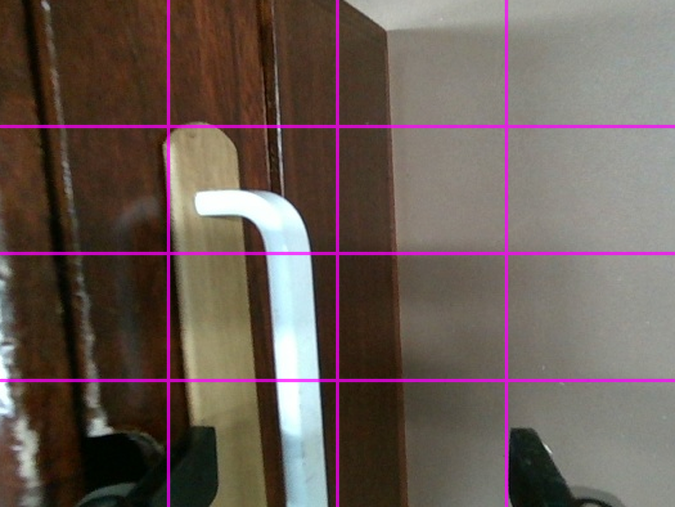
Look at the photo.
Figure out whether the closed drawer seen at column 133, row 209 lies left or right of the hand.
Left
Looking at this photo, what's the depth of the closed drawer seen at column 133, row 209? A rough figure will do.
131 millimeters
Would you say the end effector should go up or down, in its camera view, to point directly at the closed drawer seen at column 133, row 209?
Up
